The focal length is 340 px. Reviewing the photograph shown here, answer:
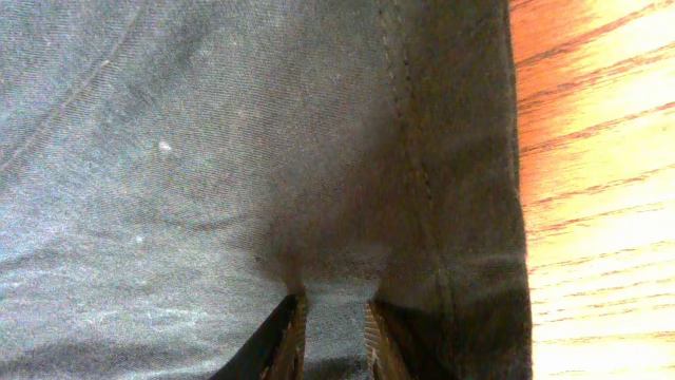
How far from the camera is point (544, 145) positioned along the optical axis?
0.230 feet

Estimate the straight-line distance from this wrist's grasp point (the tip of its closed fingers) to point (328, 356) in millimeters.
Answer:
21

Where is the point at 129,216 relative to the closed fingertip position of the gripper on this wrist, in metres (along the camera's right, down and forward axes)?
(-0.059, -0.027, 0.003)

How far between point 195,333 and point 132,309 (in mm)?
23

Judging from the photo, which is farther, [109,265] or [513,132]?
[109,265]

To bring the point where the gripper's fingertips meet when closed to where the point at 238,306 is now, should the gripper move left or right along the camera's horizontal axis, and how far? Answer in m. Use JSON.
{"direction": "left", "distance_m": 0.029}

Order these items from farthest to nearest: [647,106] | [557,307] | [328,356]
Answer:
1. [328,356]
2. [557,307]
3. [647,106]

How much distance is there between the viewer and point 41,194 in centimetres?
10.0

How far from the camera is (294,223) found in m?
0.088

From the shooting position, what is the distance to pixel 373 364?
90mm

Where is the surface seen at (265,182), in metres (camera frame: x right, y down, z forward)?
(-0.017, -0.002, 0.085)

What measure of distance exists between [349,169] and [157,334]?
0.093m

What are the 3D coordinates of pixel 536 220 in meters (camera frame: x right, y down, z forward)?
(0.046, 0.007, 0.077)

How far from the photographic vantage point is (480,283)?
86mm

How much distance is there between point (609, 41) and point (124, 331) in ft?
0.516

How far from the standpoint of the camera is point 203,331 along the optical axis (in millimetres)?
113

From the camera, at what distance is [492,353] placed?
0.310ft

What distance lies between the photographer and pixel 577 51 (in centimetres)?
6.2

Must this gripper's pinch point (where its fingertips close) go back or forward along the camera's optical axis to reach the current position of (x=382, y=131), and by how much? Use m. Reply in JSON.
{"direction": "back", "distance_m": 0.020}

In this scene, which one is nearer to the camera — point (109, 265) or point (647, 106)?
point (647, 106)

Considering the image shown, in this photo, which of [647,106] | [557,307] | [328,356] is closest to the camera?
[647,106]

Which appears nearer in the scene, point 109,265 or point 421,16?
point 421,16

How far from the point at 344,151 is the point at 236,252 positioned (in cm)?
4.4

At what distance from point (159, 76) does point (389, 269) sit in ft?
0.239

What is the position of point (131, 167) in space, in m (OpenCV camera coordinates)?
(-0.054, -0.006, 0.091)

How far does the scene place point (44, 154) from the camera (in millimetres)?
94

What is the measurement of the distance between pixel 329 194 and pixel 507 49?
0.157 feet
